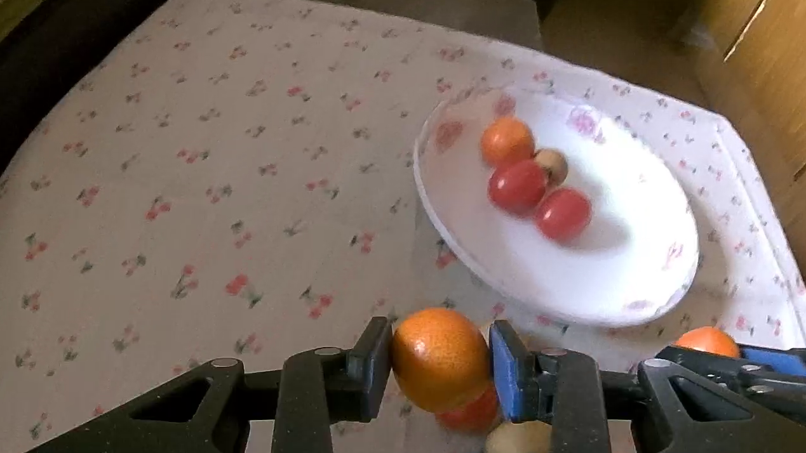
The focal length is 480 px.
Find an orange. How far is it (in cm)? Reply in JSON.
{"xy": [439, 352], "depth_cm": 13.9}
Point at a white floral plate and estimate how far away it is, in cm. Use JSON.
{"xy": [630, 266], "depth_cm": 28.0}
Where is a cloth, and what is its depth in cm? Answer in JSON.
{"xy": [217, 195], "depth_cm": 24.1}
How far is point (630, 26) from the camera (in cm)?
119.6
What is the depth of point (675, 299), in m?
0.238
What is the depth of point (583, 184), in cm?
31.7
